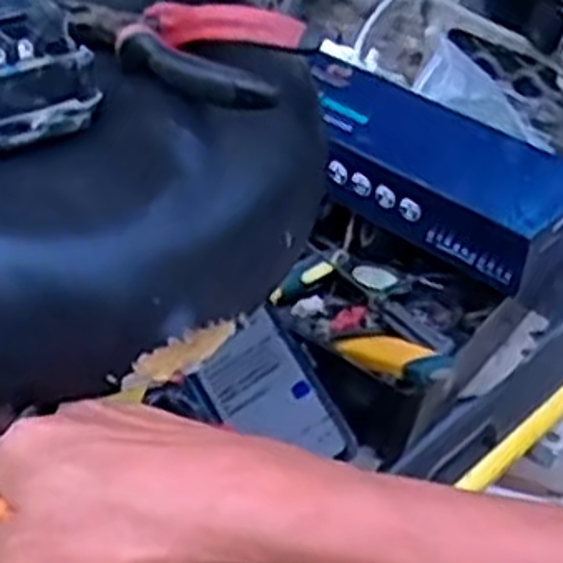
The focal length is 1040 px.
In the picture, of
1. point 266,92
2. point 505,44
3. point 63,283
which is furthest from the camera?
point 505,44

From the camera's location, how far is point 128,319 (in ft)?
1.374

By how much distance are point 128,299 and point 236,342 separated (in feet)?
1.114

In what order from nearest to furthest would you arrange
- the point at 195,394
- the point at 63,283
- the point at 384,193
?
the point at 63,283 → the point at 195,394 → the point at 384,193

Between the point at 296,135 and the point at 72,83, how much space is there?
0.444 ft

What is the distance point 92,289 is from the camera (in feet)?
1.349

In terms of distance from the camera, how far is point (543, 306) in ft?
3.175

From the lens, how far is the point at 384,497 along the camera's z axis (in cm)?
34.4

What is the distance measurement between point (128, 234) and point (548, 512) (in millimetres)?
194

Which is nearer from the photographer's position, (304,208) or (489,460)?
(304,208)

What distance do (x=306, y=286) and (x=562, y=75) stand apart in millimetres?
291

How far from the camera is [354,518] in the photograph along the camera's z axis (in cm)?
33.8

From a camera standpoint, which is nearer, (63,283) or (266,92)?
(63,283)

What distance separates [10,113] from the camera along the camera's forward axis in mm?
437

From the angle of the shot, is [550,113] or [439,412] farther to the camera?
[550,113]

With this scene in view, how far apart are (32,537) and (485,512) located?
0.157 metres

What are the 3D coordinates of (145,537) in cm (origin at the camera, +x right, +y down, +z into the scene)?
(-4.6, 8.7, 34.9)

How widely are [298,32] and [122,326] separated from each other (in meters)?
0.182

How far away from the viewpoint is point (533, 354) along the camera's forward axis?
0.916 metres

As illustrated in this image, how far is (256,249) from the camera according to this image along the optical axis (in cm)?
48.3

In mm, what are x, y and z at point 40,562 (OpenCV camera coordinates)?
(-84, 98, 357)

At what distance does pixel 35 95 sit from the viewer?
44.3 cm

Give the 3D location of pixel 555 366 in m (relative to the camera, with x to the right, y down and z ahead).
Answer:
(0.250, 0.078, 0.964)
